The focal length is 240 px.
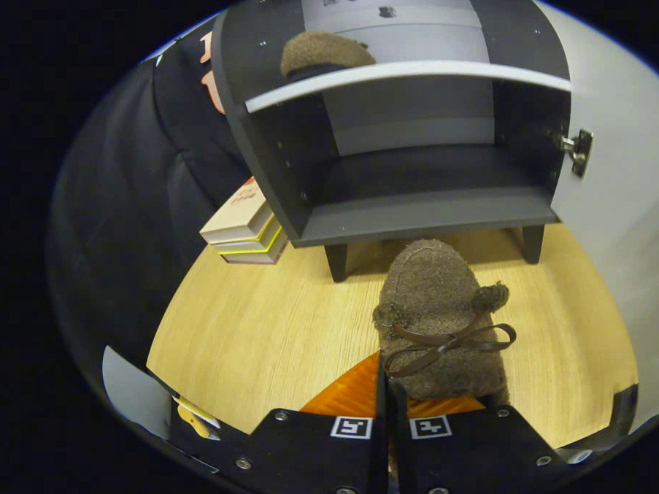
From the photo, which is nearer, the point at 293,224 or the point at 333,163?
the point at 293,224

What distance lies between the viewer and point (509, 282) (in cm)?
24.7

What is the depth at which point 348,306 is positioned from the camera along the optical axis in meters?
0.322

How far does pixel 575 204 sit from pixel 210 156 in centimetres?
92.2

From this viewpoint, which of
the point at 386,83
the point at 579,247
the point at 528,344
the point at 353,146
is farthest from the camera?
the point at 353,146

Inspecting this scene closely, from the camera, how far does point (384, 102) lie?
384 millimetres

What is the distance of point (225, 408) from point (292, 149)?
0.429 meters

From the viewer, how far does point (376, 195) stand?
0.317 meters

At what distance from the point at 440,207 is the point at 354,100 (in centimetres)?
32.7

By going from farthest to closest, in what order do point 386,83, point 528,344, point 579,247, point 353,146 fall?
point 353,146 > point 386,83 > point 579,247 > point 528,344

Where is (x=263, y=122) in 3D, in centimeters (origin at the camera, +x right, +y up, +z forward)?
(-8.2, 15.5, 22.5)

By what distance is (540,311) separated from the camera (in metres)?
0.196

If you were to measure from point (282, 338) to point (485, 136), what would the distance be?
57.3 centimetres

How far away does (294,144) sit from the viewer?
0.962 ft

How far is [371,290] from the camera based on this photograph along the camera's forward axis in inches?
12.91

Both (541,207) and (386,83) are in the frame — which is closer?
(541,207)

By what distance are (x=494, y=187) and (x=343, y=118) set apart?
33.4cm

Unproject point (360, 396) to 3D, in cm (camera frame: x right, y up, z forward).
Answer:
(0.9, -7.7, 8.8)

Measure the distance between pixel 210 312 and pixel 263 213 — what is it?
0.240m

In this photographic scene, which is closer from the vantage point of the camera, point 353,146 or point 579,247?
point 579,247

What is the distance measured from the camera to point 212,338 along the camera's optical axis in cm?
36.3

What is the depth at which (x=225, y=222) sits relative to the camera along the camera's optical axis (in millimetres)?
428

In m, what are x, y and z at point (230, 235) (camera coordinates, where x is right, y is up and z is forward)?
(-0.188, 0.026, 0.423)
